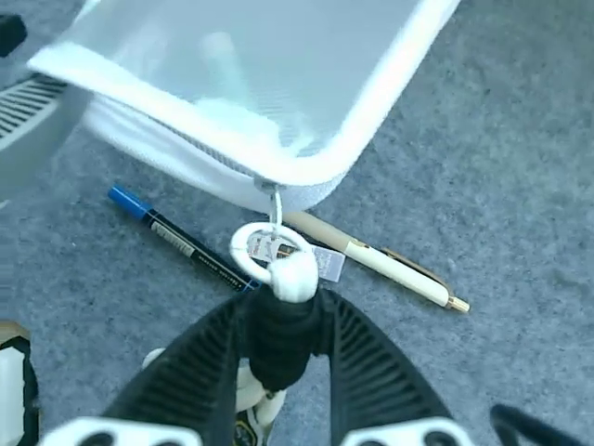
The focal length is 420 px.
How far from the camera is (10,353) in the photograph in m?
0.236

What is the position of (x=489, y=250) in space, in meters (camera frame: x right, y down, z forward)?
(0.105, 0.015, 0.242)

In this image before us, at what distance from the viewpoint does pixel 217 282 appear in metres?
0.243

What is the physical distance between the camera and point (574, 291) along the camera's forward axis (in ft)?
0.788

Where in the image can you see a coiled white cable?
(279,269)

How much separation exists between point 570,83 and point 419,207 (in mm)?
115

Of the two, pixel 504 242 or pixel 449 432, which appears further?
pixel 504 242

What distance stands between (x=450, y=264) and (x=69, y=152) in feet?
0.758

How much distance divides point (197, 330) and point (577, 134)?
24.4cm

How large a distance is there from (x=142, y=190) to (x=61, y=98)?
0.097 meters

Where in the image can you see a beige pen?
(371, 261)

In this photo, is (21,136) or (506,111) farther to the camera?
(506,111)

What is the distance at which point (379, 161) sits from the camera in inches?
9.59

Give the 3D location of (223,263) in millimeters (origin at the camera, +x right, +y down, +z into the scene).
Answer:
(-48, 22, 236)

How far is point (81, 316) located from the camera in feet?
0.799

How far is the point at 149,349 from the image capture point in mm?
243

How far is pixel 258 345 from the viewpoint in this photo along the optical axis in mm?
113

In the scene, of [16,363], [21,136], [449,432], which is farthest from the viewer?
[16,363]

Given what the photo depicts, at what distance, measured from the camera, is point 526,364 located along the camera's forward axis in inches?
9.39
